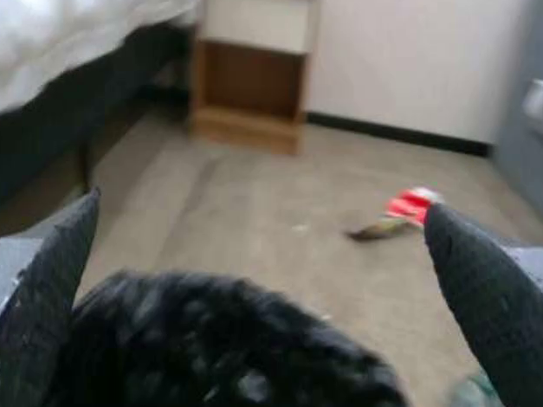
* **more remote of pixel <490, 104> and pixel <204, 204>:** pixel <490, 104>
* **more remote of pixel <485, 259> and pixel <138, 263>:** pixel <138, 263>
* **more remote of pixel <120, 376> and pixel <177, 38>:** pixel <177, 38>
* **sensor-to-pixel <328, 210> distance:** 1231 millimetres
